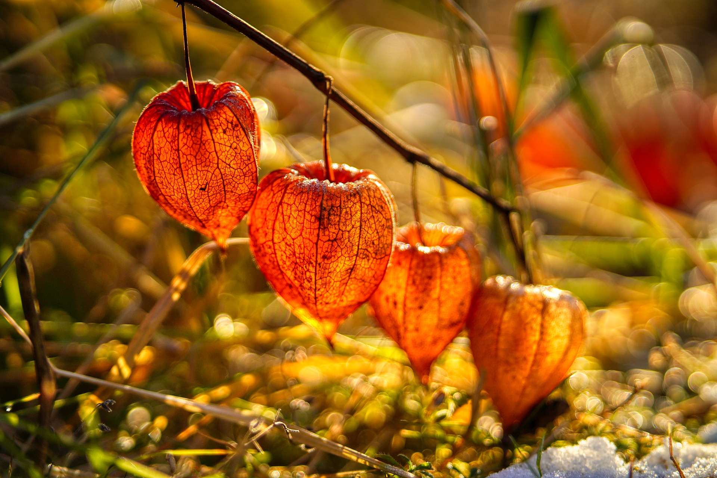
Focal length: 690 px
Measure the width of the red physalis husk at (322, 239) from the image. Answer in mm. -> Roughly 40 millimetres
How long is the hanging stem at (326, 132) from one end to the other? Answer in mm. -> Roughly 31 millimetres
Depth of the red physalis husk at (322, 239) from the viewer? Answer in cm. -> Roughly 18.7 centimetres
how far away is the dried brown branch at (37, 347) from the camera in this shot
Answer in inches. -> Roughly 7.8 inches
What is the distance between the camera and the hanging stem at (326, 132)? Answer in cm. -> Roughly 20.2 centimetres
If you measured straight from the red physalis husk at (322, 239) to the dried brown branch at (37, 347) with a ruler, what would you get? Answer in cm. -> Roughly 8.9 centimetres
